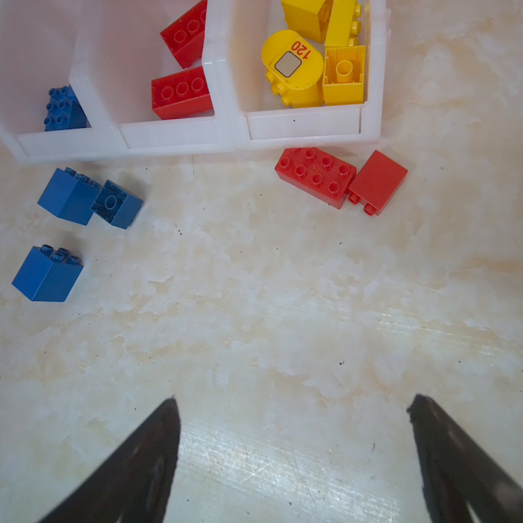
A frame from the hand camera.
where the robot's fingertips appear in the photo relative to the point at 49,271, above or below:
Below.
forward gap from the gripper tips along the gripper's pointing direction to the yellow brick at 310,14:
10.2 inches.
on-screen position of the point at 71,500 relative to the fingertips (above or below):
Below.
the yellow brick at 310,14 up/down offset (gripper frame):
5.6 inches up.
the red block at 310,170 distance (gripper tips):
7.7 inches.
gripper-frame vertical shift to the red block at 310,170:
1.2 inches up.
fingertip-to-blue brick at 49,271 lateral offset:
8.9 inches left.
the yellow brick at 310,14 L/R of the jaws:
Right.
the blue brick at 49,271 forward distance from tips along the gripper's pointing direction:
6.8 inches.
